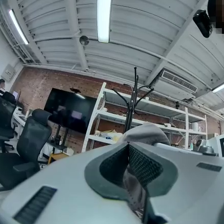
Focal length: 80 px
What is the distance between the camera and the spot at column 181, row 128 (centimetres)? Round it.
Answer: 186 cm
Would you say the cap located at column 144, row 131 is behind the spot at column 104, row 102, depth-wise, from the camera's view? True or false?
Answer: false
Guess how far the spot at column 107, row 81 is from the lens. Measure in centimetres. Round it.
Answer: 214 cm
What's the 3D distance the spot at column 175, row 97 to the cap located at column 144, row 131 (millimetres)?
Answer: 2687 mm
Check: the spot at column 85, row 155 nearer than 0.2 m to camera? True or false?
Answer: true
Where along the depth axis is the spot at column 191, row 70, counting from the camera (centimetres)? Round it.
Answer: 112 cm
